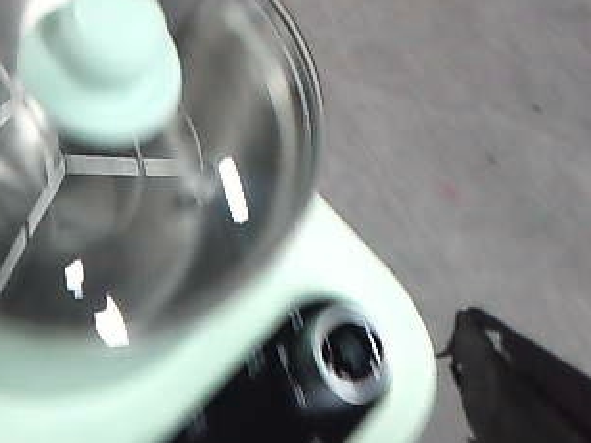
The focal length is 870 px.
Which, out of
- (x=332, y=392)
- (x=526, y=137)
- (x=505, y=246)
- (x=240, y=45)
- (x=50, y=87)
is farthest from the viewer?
(x=526, y=137)

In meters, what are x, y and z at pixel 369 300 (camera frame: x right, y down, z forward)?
(0.030, 0.033, 0.377)

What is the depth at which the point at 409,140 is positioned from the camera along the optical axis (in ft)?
1.622

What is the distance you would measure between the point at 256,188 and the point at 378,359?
3.66 inches

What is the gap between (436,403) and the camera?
441mm

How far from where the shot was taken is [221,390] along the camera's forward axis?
0.342 metres

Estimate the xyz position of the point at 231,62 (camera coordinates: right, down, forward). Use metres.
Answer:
(-0.023, -0.059, 0.317)

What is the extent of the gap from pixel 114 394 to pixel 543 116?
1.071 ft

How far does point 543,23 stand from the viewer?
567mm

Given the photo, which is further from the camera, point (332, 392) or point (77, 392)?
point (332, 392)

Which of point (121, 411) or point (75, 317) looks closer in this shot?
point (75, 317)

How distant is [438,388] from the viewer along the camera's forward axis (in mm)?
445

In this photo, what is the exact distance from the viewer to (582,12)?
58.3 cm

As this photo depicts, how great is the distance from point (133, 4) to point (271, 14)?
0.080 meters

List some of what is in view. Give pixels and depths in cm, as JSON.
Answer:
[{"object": "lid", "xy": [73, 121], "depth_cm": 24.2}]

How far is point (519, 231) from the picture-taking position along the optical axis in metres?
0.499

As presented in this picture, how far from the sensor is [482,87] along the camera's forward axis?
0.528 metres

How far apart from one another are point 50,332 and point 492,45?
0.378 meters
